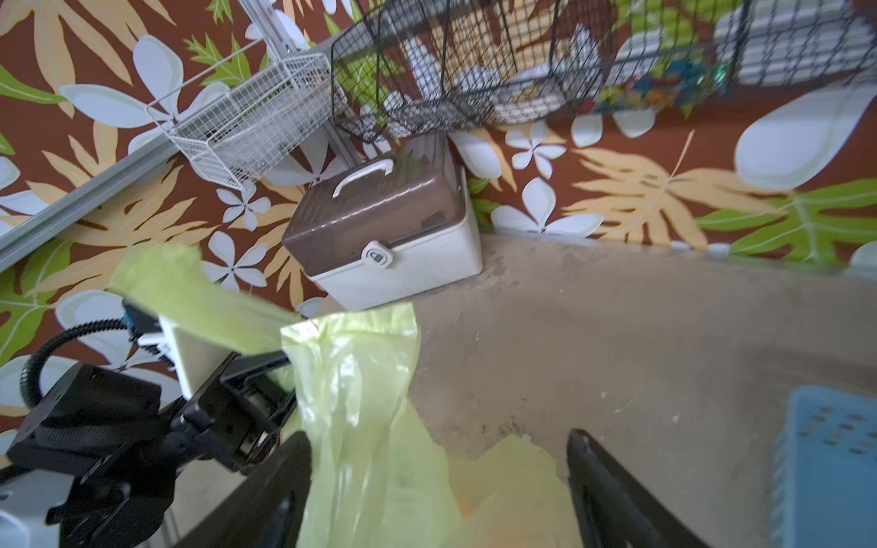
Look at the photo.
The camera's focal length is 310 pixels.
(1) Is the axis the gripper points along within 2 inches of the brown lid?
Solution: no
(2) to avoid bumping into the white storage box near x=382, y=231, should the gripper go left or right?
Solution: right
